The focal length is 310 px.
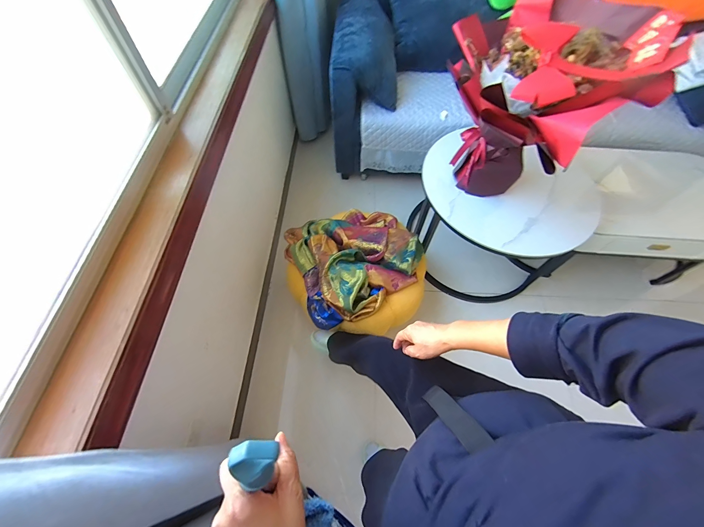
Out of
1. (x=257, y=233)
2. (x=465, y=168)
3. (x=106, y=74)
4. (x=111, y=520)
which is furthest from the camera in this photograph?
(x=257, y=233)

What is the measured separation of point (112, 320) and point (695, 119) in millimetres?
2573

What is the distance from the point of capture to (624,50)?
83.0cm

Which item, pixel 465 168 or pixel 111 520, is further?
pixel 465 168

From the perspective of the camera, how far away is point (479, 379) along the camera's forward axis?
1.766 ft

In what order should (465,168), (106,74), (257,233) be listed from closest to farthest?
1. (106,74)
2. (465,168)
3. (257,233)

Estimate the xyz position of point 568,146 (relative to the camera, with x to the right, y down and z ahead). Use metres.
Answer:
(0.534, -0.290, 0.756)

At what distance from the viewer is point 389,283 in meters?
1.165

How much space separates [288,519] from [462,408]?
264 mm

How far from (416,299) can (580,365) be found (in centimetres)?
86.3

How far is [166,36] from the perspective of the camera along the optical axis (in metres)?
1.321

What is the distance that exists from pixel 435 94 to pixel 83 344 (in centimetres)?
169.7

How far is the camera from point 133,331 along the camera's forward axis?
57.4 centimetres

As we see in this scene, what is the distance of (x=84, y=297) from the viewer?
595mm

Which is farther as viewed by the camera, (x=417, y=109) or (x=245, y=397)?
(x=417, y=109)

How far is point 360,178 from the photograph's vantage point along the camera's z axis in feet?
6.077

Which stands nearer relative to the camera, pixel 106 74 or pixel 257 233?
pixel 106 74

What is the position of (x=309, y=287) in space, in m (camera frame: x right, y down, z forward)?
(-0.159, 0.091, 1.154)

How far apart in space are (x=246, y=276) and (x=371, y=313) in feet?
1.986

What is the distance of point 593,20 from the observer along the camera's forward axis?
967 millimetres

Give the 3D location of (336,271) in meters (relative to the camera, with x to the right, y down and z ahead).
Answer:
(-0.058, 0.031, 1.127)

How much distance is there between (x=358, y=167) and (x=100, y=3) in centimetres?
130.5

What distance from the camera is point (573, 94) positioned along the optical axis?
2.588 ft
